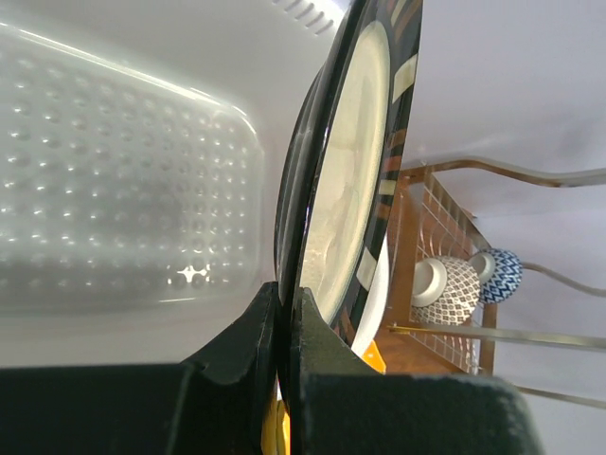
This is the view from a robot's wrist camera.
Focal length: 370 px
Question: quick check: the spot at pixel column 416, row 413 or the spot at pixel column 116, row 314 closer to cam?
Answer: the spot at pixel column 416, row 413

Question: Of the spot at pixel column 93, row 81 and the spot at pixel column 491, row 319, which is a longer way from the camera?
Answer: the spot at pixel column 491, row 319

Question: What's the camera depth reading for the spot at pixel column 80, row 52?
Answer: 286mm

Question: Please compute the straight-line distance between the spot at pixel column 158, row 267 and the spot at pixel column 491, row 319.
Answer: 718mm

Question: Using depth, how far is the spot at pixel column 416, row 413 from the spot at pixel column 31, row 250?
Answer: 306mm

